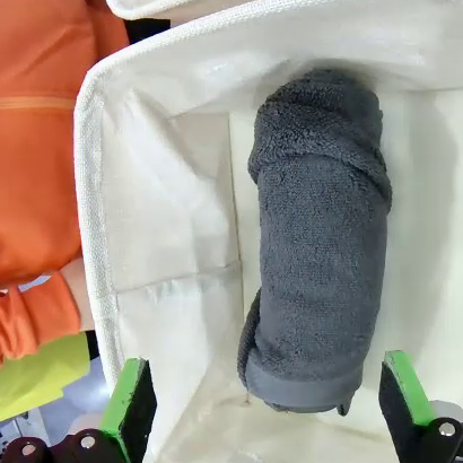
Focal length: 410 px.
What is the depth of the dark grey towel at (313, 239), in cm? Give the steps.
True span: about 6.8 cm
Edges: (261, 237), (387, 243)
Span in pixels = sqrt((387 - 261)^2 + (243 - 237)^2) = 126 px
Depth = focal length * true span / span in pixels = 410 * 6.8 / 126 = 22.1 cm
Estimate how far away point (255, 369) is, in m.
0.227
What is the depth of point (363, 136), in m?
0.198
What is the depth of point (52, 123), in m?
0.369
